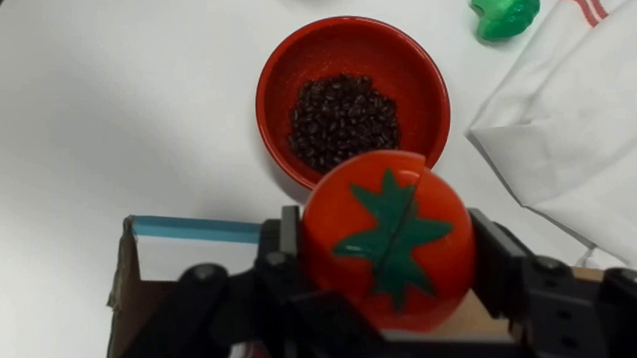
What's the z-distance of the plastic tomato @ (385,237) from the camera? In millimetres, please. Depth: 141 mm.
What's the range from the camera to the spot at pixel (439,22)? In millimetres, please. Depth: 457 mm.
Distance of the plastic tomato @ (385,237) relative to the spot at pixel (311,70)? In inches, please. Close to 11.8 in.
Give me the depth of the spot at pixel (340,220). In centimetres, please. 14.4 cm or so.
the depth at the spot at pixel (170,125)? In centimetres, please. Maybe 40.8 cm.
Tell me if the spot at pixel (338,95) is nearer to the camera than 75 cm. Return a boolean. true
